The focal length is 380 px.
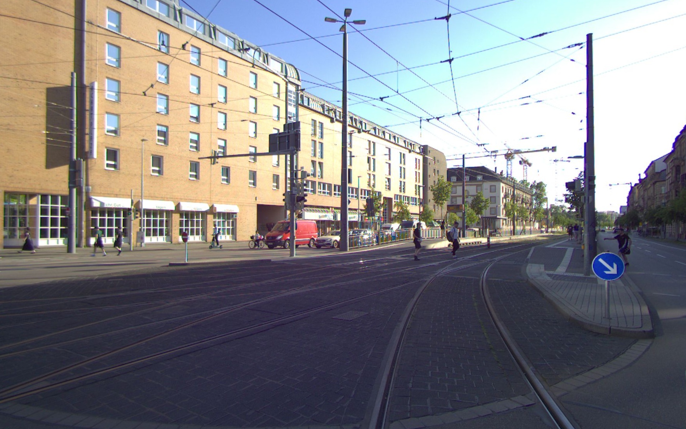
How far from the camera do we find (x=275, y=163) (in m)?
47.7

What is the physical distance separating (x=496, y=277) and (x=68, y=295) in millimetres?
11536

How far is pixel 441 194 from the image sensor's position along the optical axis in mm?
36615

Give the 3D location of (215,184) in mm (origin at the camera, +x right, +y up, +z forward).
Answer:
(-13421, 3056, 39741)

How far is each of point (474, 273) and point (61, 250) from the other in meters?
25.8

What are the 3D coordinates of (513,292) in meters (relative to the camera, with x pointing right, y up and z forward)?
(4.09, -1.81, 9.23)

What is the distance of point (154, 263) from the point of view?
15755mm

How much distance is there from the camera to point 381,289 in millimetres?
9574

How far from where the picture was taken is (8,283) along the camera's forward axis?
9884 mm

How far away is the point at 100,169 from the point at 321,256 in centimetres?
2221

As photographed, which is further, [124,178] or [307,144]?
[307,144]

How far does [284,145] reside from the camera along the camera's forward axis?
803 inches

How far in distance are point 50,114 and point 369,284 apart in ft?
97.5

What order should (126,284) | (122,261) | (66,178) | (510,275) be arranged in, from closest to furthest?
(126,284) → (510,275) → (122,261) → (66,178)

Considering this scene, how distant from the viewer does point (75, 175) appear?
83.0ft

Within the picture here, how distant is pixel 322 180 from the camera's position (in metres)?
55.6

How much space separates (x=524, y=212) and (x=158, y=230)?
65.2 meters

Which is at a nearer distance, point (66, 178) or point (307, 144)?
point (66, 178)

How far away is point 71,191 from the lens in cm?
2524

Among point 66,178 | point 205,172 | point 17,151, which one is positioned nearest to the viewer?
point 17,151

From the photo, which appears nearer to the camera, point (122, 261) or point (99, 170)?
point (122, 261)

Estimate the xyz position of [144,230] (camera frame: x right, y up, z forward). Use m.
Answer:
(-17.70, -1.36, 33.55)

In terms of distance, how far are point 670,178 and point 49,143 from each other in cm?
8912
